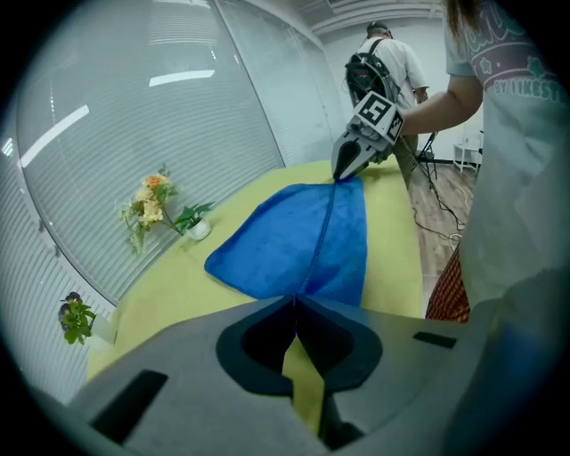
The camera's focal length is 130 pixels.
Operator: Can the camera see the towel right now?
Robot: yes
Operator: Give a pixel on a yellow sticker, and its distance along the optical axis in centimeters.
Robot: I can't answer that: there isn't a yellow sticker in the photo.
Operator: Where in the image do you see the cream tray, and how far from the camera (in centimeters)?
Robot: This image doesn't seem to have a cream tray in it.
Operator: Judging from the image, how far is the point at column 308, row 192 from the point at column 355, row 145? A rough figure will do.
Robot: 15 cm
